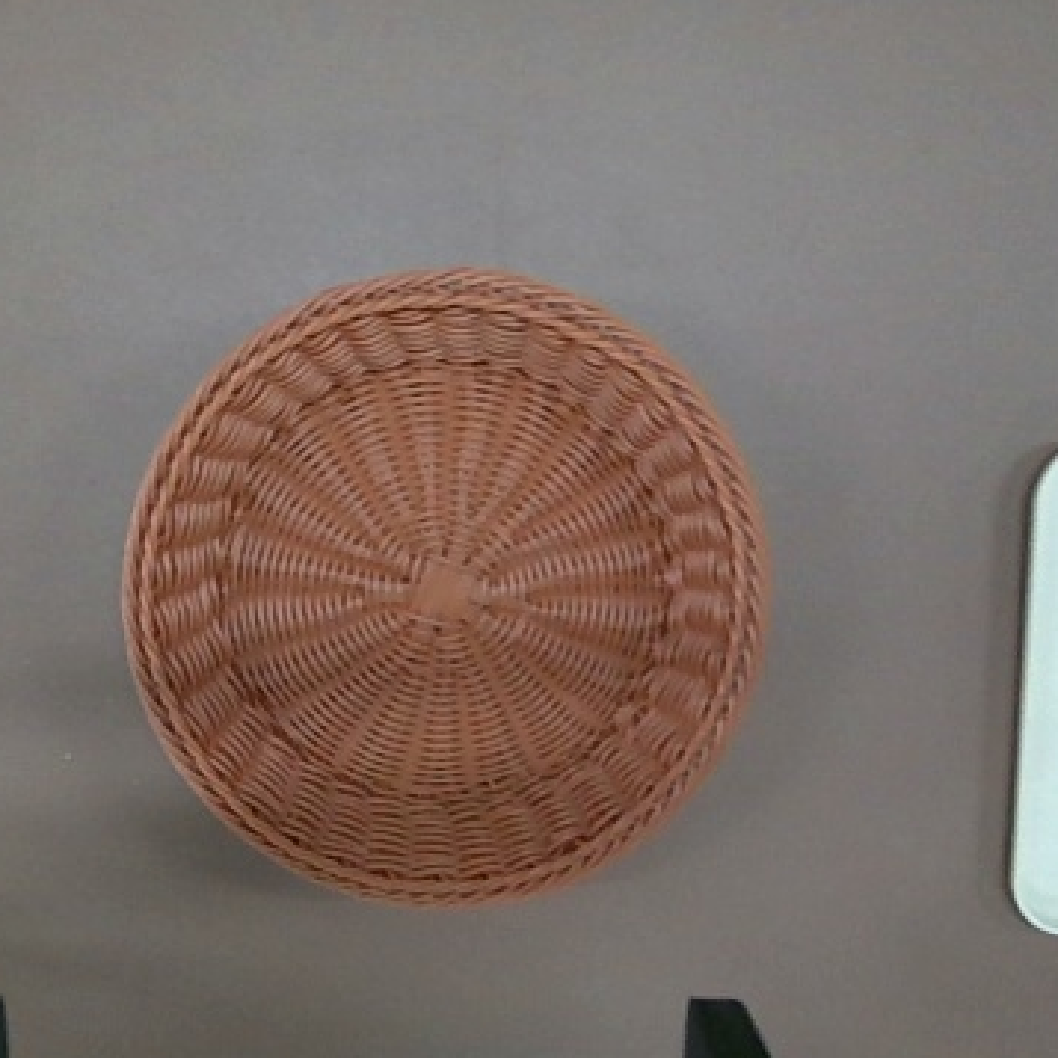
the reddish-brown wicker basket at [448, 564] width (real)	29.1 cm
